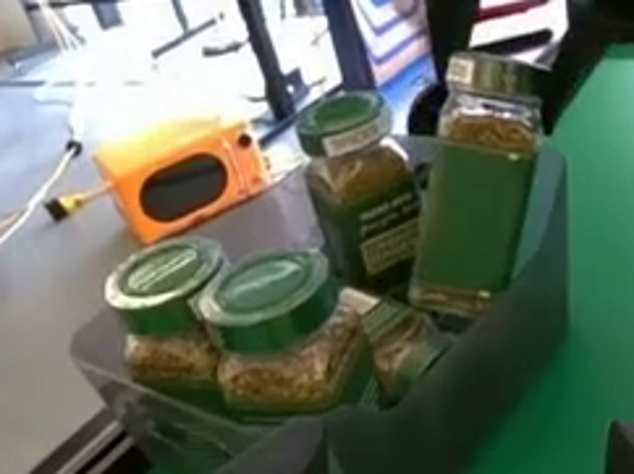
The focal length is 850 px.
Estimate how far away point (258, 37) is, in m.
3.183
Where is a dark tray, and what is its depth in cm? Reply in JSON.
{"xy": [404, 446], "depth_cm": 31.4}
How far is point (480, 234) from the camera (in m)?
0.350
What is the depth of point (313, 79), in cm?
353.2
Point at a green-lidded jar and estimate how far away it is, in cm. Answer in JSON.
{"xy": [360, 174], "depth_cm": 38.6}
